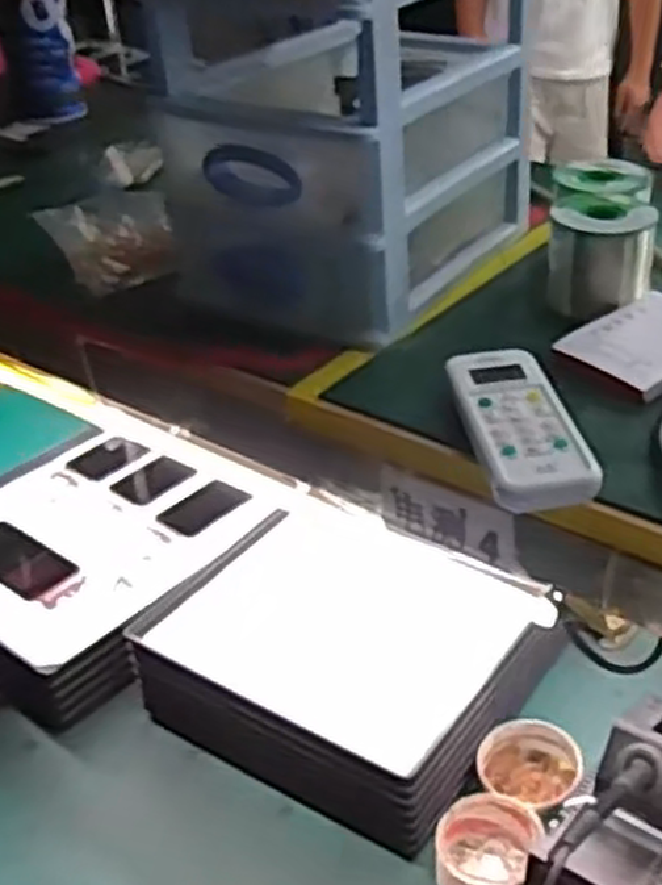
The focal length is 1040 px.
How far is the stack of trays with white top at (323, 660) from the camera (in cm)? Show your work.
Edge pixels: (141, 628), (454, 797)
Actual span across the line of sight: about 33.4 cm
Span in the image = sqrt((454 - 141)^2 + (797 - 628)^2) = 356 px
Distance = focal length * actual span / span in the image = 1040 * 33.4 / 356 = 97.6 cm
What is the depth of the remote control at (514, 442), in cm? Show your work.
Edge pixels: (486, 351), (557, 510)
Actual span across the line of sight: about 8.6 cm
Span in the image = sqrt((557 - 486)^2 + (510 - 351)^2) = 174 px
Distance = focal length * actual span / span in the image = 1040 * 8.6 / 174 = 51.4 cm
